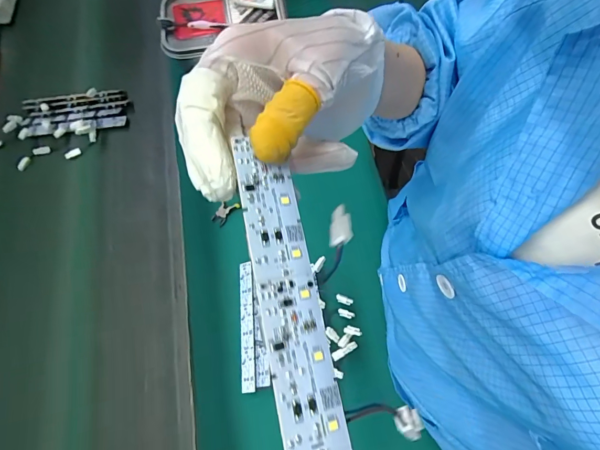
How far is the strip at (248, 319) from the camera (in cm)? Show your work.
Edges: (245, 262), (248, 393)
True size: about 20.6 cm
Size in the image = sqrt((248 - 245)^2 + (393 - 262)^2) = 131 px
Focal length: about 360 px
Distance = focal length * true size / size in the image = 360 * 20.6 / 131 = 56.6 cm
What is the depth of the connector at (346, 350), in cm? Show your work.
Edges: (332, 358), (357, 343)
True size: about 4.2 cm
Size in the image = sqrt((357 - 332)^2 + (358 - 343)^2) = 29 px
Distance = focal length * true size / size in the image = 360 * 4.2 / 29 = 52.1 cm
